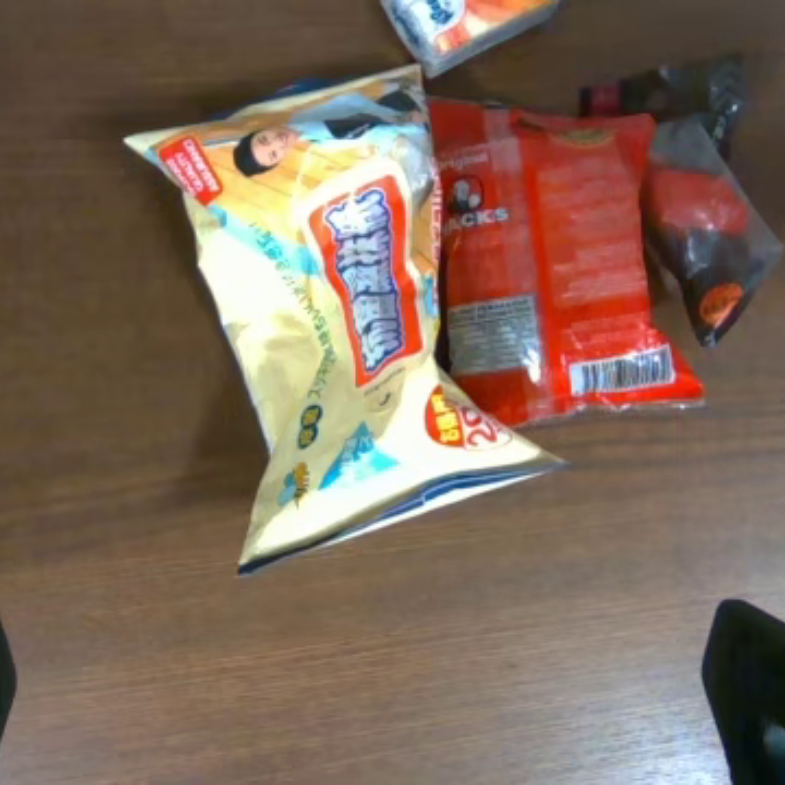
the packet near (718, 247) or the snack bag near (306, 177) farther away	packet
the packet near (718, 247) maximum length (centimetres)	9.7
